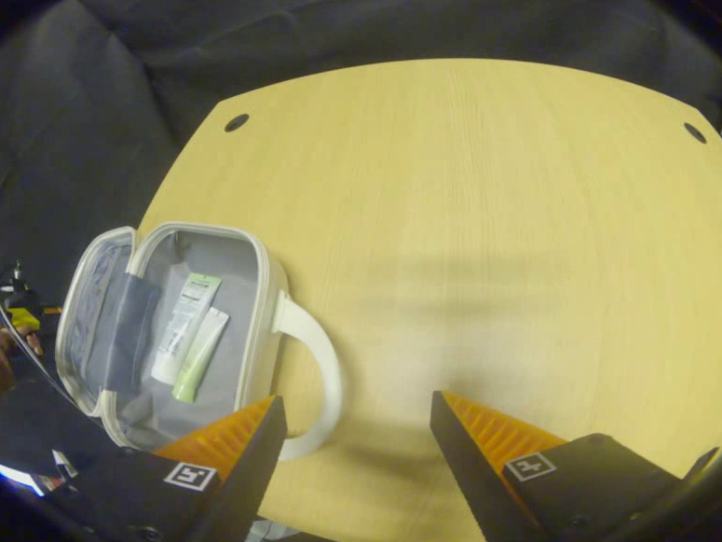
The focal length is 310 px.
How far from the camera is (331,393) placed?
0.209 m

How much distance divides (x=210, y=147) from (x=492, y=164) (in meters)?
0.508

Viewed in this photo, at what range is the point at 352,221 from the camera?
1.083 feet

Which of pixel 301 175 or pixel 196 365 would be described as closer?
pixel 196 365

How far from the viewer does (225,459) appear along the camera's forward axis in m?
0.079

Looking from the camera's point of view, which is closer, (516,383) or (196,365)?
(516,383)

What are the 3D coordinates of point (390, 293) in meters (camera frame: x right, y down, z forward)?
(0.028, 0.023, 0.284)

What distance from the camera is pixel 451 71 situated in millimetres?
402

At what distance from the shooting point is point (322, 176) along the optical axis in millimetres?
373

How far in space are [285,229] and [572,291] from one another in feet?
1.035

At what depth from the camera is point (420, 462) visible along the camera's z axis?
0.211 meters

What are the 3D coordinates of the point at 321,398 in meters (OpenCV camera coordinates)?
(-0.035, 0.133, 0.259)

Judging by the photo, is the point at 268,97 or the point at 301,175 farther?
the point at 268,97

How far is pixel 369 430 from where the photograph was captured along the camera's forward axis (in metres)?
0.236

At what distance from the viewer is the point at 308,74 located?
590 millimetres

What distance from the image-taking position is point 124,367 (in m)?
0.266

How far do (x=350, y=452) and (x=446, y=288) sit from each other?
191mm

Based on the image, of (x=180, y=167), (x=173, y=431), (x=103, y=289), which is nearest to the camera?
(x=173, y=431)

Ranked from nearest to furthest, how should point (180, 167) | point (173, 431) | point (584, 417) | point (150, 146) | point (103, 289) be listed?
point (584, 417) < point (173, 431) < point (103, 289) < point (180, 167) < point (150, 146)

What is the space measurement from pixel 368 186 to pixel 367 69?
349 mm

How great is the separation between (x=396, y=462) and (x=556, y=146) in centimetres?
42.5

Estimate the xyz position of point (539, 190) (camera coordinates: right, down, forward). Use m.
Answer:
(0.191, -0.100, 0.280)

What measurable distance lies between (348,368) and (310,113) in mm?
446
